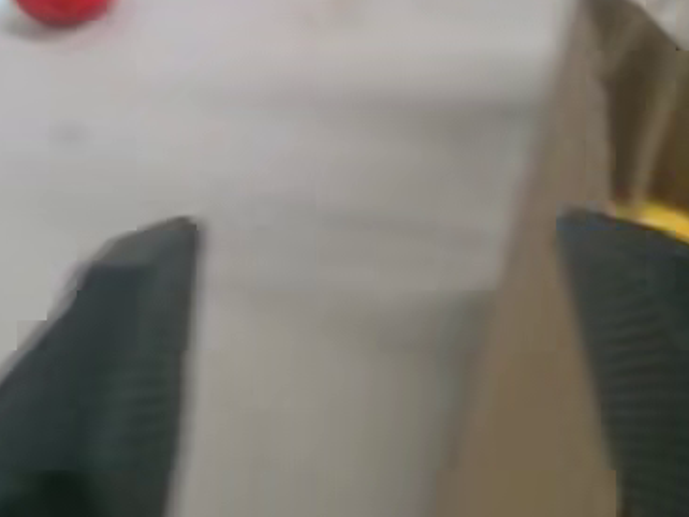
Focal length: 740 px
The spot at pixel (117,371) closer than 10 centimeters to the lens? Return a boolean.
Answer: true
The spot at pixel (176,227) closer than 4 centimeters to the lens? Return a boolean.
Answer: false
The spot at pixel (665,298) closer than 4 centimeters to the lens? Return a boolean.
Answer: false
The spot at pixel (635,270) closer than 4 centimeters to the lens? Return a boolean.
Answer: false
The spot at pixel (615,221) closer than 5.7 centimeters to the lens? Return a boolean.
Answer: false
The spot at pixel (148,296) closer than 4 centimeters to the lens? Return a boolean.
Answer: false
